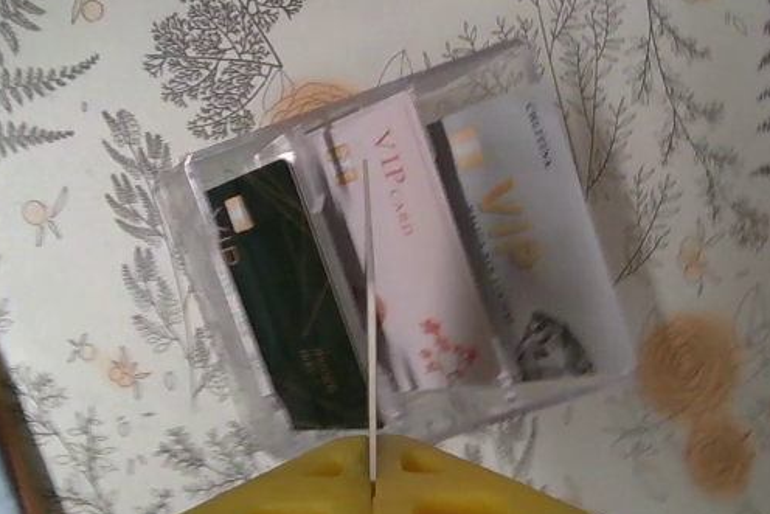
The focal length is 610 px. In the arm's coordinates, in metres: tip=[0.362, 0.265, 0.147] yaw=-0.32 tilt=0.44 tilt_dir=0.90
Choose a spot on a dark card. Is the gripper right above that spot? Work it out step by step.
Dark card: pixel (274, 306)
Spot straight below the gripper: (318, 344)
Offset right in the image ~ -0.013 m
Offset up in the image ~ 0.011 m
Image right, in the arm's axes = (cos(yaw), sin(yaw)) = (cos(-0.32), sin(-0.32)) = (0.949, -0.315)
Image up, in the arm's axes = (-sin(yaw), cos(yaw)) = (0.315, 0.949)
Move = offset right * image right + offset up * image up = -0.013 * (0.949, -0.315) + 0.011 * (0.315, 0.949) = (-0.009, 0.015) m
New position = tip + move = (0.362, 0.265) + (-0.009, 0.015) = (0.353, 0.280) m
Distance to move = sqrt((-0.009)**2 + 0.015**2) = 0.017 m
Lined up (within 0.02 m)? 0.017 < 0.02, so yes
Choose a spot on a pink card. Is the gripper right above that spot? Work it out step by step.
Pink card: pixel (405, 236)
Spot straight below the gripper: (318, 344)
Offset right in the image ~ 0.026 m
Offset up in the image ~ 0.033 m
Image right, in the arm's axes = (cos(yaw), sin(yaw)) = (cos(-0.32), sin(-0.32)) = (0.949, -0.315)
Image up, in the arm's axes = (-sin(yaw), cos(yaw)) = (0.315, 0.949)
Move = offset right * image right + offset up * image up = 0.026 * (0.949, -0.315) + 0.033 * (0.315, 0.949) = (0.035, 0.023) m
New position = tip + move = (0.362, 0.265) + (0.035, 0.023) = (0.397, 0.288) m
Distance to move = sqrt(0.035**2 + 0.023**2) = 0.042 m
Lined up (within 0.02 m)? 0.042 >= 0.02, so no
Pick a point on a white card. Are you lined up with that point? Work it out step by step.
White card: pixel (514, 236)
Spot straight below the gripper: (318, 344)
Offset right in the image ~ 0.057 m
Offset up in the image ~ 0.032 m
Image right, in the arm's axes = (cos(yaw), sin(yaw)) = (cos(-0.32), sin(-0.32)) = (0.949, -0.315)
Image up, in the arm's axes = (-sin(yaw), cos(yaw)) = (0.315, 0.949)
Move = offset right * image right + offset up * image up = 0.057 * (0.949, -0.315) + 0.032 * (0.315, 0.949) = (0.064, 0.012) m
New position = tip + move = (0.362, 0.265) + (0.064, 0.012) = (0.426, 0.277) m
Distance to move = sqrt(0.064**2 + 0.012**2) = 0.065 m
Lined up (within 0.02 m)? 0.065 >= 0.02, so no
